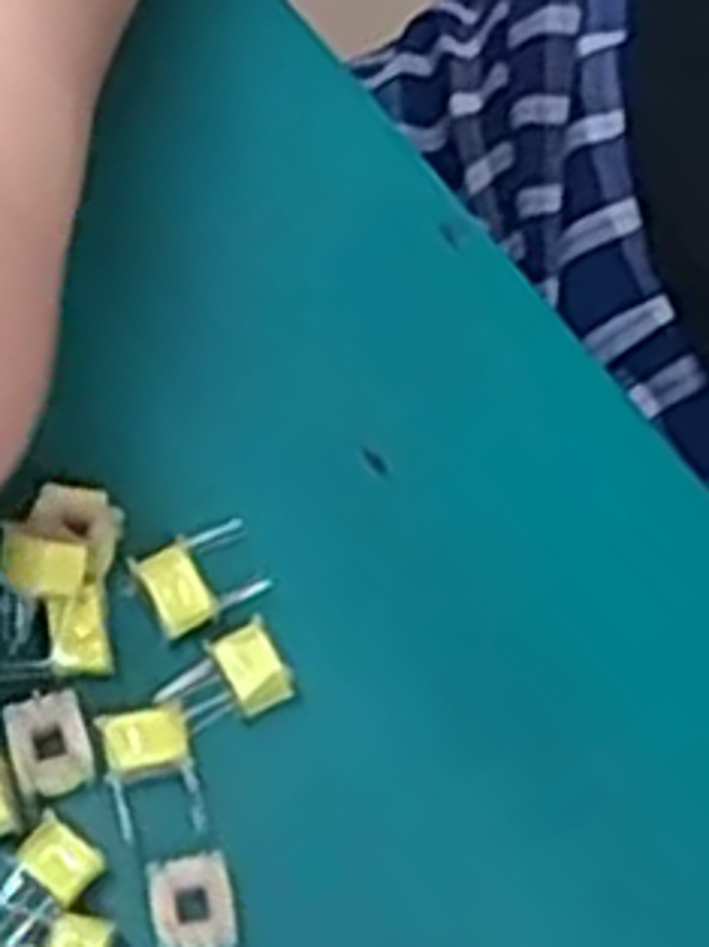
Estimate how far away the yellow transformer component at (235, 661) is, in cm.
33.9
